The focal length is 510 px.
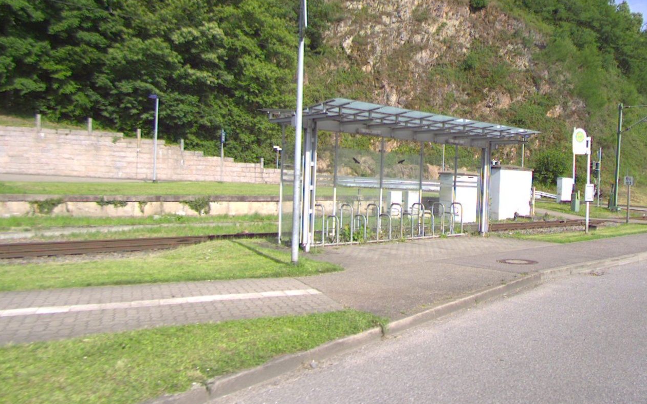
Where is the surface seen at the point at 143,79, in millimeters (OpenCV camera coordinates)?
(-12983, -8610, 38622)

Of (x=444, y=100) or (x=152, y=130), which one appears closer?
(x=152, y=130)

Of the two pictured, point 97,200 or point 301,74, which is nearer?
point 301,74

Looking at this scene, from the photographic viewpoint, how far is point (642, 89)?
231 feet

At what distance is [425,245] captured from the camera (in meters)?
11.8

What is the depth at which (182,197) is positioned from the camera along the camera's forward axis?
21383mm

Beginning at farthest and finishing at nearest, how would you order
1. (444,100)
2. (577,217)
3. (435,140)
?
(444,100)
(577,217)
(435,140)

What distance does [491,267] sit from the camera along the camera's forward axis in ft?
28.3

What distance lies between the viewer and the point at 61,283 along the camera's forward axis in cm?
712

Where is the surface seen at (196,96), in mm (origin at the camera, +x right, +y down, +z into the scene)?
(-10445, -8456, 43530)

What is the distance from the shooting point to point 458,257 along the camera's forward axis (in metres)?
10.00

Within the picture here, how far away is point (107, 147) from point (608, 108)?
2144 inches

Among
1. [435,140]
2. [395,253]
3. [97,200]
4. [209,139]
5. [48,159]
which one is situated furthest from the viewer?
[209,139]

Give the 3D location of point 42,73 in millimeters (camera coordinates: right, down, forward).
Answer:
(-21010, -9399, 40785)

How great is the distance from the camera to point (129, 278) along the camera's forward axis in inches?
293

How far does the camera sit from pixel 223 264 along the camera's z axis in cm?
913

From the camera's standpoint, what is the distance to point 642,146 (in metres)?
56.1

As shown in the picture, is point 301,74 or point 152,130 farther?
point 152,130

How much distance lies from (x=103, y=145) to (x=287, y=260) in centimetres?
3248

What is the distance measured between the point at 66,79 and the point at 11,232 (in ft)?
85.1

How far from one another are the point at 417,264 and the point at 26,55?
3714 centimetres

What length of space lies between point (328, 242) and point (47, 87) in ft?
119

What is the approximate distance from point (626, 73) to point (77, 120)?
69829mm
